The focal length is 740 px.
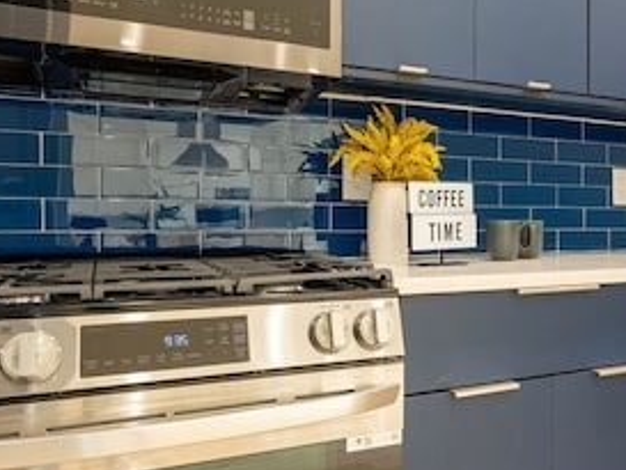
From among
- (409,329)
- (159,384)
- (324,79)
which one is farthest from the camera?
(324,79)

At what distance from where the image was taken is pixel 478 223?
7.07ft

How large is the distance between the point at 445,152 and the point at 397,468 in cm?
103

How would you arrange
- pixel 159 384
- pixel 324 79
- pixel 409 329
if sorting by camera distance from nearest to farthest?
1. pixel 159 384
2. pixel 409 329
3. pixel 324 79

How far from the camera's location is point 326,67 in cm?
161

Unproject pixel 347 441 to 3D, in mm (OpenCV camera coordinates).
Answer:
(67, 365, 1320)

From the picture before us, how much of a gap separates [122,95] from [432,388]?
3.24 ft

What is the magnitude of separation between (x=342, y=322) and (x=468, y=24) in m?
0.91

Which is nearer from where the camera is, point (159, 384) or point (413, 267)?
point (159, 384)

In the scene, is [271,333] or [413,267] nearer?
[271,333]

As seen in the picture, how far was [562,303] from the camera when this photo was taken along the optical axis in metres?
1.55

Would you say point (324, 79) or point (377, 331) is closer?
point (377, 331)

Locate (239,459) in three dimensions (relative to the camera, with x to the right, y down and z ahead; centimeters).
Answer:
(-11, 36, 123)

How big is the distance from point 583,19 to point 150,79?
1.14 m

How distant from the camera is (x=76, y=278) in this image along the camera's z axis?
4.38 ft

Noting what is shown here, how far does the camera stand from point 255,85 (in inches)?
69.2

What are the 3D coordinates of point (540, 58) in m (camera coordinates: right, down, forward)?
(0.60, -0.47, 1.87)

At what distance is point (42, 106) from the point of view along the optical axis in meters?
1.76

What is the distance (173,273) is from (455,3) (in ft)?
3.15

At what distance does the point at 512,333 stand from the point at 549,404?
0.19m

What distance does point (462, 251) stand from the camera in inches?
84.8

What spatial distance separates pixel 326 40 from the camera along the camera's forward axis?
161cm

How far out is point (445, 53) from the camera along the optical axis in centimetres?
177
